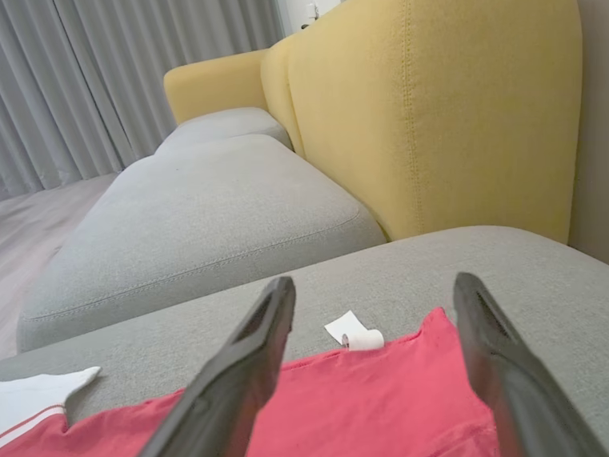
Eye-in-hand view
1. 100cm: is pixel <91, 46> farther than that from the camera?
Yes.
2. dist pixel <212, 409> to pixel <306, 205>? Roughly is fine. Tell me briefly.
A straight line from pixel <212, 409> to pixel <306, 205> would be 61cm long.
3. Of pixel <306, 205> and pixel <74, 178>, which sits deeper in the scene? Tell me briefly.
From the camera's viewpoint, the farther of pixel <306, 205> and pixel <74, 178> is pixel <74, 178>.
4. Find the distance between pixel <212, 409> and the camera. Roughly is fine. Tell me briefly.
Seen from the camera, pixel <212, 409> lies at a depth of 7cm.
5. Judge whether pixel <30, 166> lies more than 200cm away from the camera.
Yes.
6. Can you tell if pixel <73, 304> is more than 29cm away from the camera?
Yes.
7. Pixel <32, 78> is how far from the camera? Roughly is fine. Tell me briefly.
The depth of pixel <32, 78> is 328cm.
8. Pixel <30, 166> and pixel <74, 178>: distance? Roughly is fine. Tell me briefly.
Pixel <30, 166> and pixel <74, 178> sit about 31cm from each other.
